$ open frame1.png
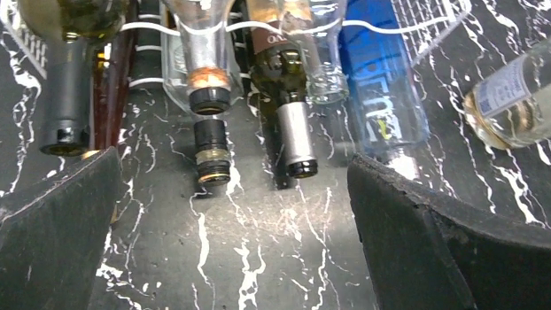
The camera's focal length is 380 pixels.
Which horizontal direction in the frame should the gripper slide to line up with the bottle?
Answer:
Right
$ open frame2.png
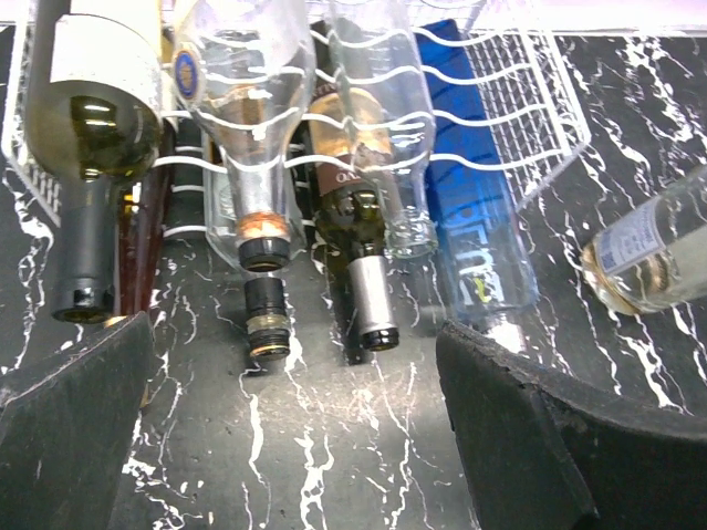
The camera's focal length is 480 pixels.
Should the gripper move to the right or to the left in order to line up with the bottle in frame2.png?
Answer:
Right
